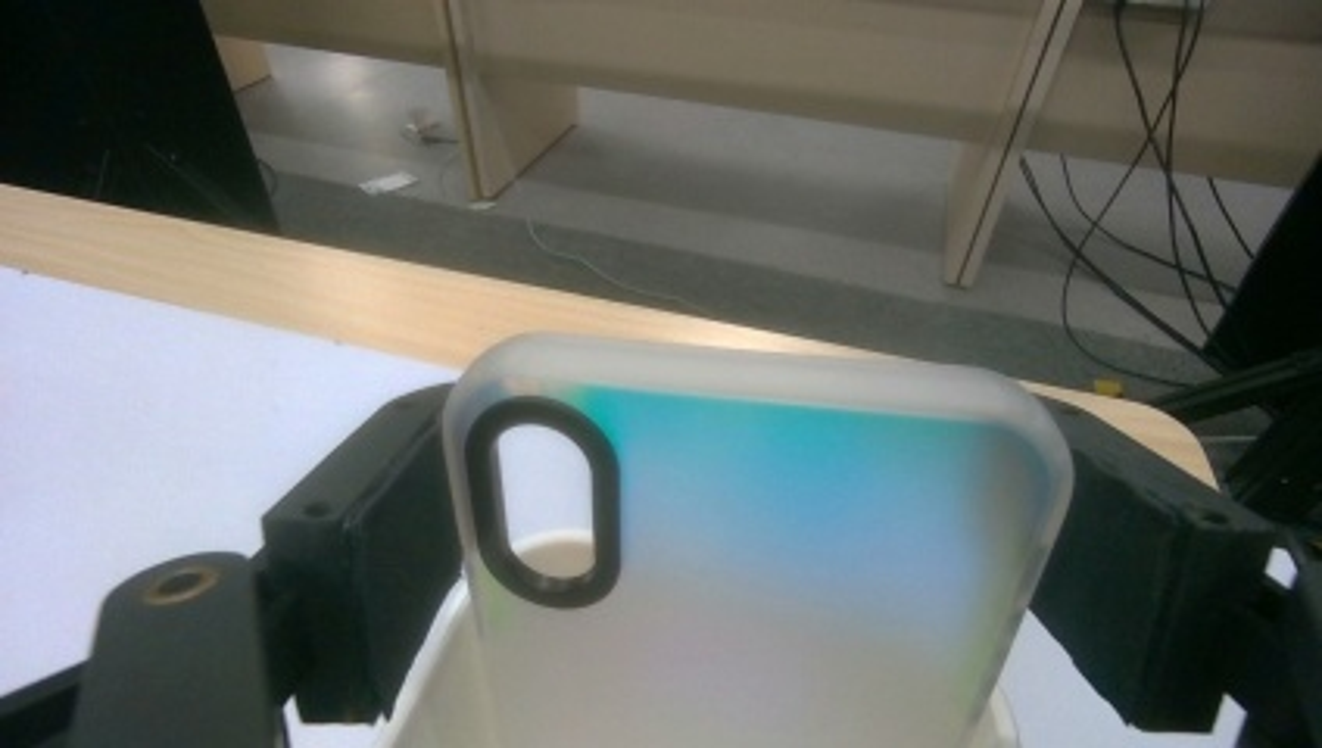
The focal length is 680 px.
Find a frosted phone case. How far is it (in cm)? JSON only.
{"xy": [834, 490], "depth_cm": 7.4}
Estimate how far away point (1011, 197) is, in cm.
181.9
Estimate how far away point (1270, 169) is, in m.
1.182
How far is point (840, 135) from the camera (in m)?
2.118
